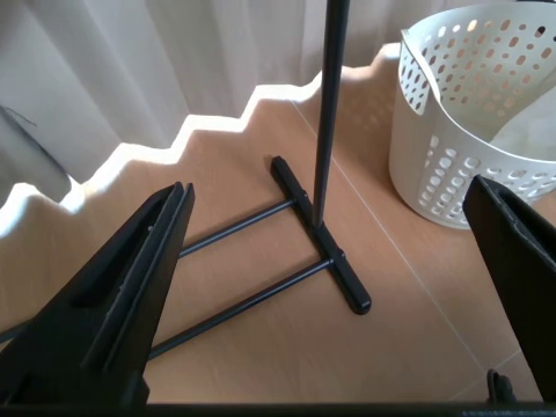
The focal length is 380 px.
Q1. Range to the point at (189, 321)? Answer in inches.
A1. approximately 30.5 in

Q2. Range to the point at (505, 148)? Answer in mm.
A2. approximately 739 mm

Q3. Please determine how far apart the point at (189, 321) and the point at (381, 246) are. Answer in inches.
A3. approximately 17.2 in

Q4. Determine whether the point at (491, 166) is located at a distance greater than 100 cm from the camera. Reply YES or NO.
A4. NO

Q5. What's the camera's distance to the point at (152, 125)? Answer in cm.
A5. approximately 87.9 cm

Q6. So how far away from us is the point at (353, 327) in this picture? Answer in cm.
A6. approximately 75.3 cm

